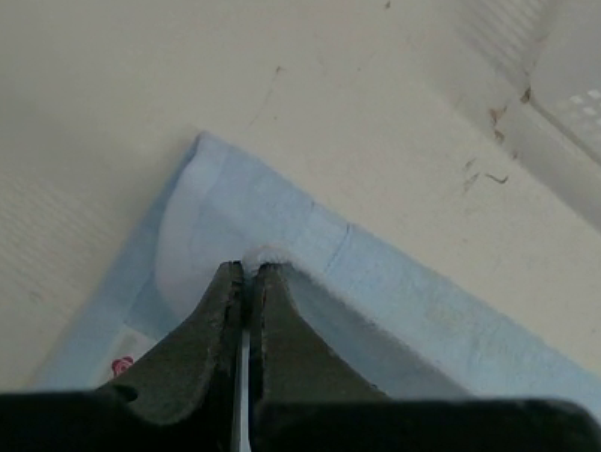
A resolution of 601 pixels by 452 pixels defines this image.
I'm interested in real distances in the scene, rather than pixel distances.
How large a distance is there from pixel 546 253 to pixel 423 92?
4.58 inches

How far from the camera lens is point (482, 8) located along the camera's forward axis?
36.7cm

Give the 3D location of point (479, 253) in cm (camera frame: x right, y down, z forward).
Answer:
(9.7, 1.5, 32.0)

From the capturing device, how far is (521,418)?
0.034 metres

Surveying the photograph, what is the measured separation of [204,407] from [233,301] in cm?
4.9

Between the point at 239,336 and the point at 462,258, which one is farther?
the point at 462,258

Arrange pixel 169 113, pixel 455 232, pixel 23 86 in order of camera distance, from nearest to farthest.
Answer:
pixel 23 86
pixel 169 113
pixel 455 232

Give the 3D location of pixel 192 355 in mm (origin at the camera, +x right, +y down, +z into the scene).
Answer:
(-17, 20, 91)

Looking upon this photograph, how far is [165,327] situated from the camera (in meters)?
0.246

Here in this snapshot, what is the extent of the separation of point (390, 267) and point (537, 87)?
154mm

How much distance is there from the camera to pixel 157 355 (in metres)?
0.091

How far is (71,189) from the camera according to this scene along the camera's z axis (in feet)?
0.797

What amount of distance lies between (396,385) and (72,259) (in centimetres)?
16.0

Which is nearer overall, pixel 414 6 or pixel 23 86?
pixel 23 86

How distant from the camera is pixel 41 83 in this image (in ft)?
0.813

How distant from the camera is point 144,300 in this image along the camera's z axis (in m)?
0.245

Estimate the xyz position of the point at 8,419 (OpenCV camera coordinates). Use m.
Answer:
(-0.017, 0.011, 0.033)

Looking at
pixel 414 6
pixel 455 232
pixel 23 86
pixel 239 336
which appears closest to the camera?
pixel 239 336

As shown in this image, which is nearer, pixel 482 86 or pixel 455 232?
pixel 455 232

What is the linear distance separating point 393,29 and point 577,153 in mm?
144

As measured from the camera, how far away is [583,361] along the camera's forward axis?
0.330 meters

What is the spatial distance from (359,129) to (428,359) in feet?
0.398

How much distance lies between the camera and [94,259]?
0.241 m
